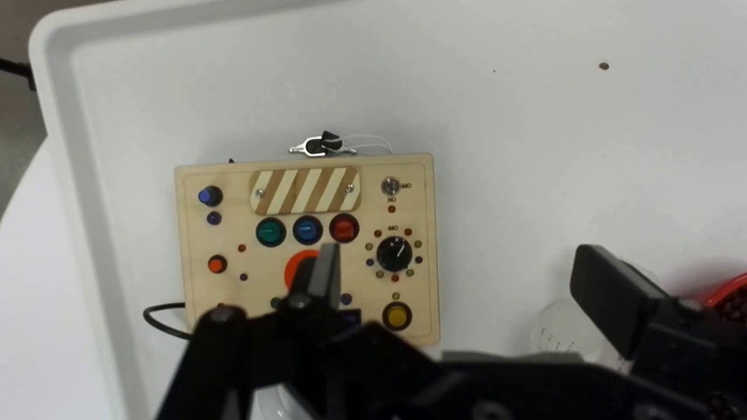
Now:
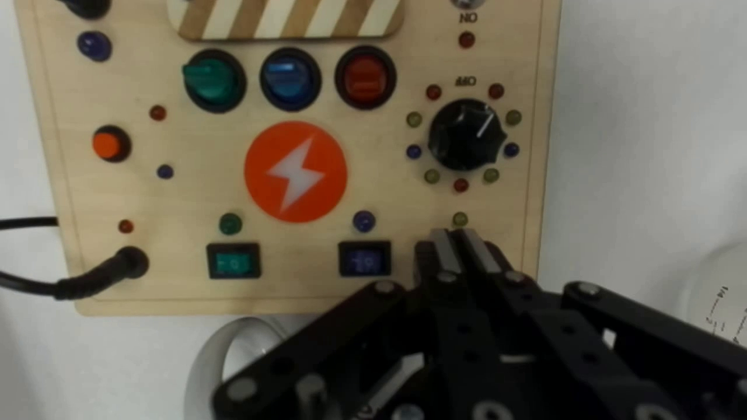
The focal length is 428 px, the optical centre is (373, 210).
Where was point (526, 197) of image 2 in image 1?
[428, 283]
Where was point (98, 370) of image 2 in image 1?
hidden
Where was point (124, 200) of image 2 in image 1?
[221, 292]
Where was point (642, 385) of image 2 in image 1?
on the gripper
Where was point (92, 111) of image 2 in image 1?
[209, 248]
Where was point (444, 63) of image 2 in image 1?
[382, 220]
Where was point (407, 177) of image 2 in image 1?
[367, 275]
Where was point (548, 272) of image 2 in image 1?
[451, 324]
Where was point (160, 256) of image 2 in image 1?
hidden
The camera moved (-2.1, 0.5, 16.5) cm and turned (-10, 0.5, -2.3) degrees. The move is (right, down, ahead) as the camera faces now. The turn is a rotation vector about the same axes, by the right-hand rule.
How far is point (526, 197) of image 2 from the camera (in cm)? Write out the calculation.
In image 1: (428, 283)
Lens distortion: small
Corrected for the turn = (428, 283) rotated by (10, -0.5, 2.3) degrees = (422, 210)
Disparity in x = 422 - 526 = -104 px
Pixels from centre = 422 - 373 = 49 px
Depth = (focal length · move right - pixels from centre · move ahead) / disparity = (428 · (-2.1) - 49 · 16.5) / (-104) = (-898.8 - 808.5) / (-104) = -1707.3 / (-104) = 16.4 cm
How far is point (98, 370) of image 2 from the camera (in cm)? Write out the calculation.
In image 1: hidden, so can't triangulate
Depth ≈ 22.1 cm
